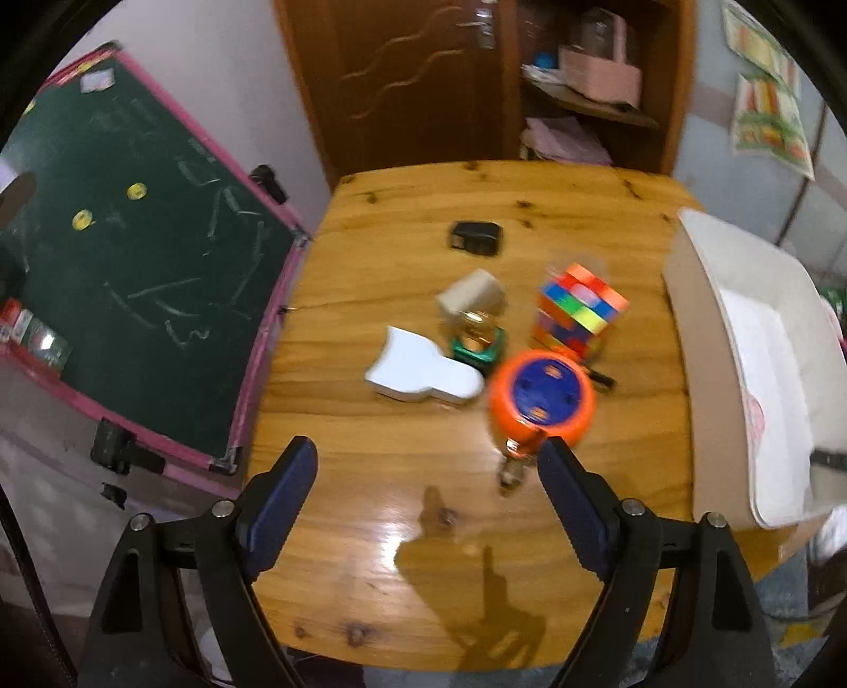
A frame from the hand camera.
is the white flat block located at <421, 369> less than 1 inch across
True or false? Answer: false
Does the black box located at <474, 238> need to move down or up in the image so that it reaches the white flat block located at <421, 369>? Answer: down
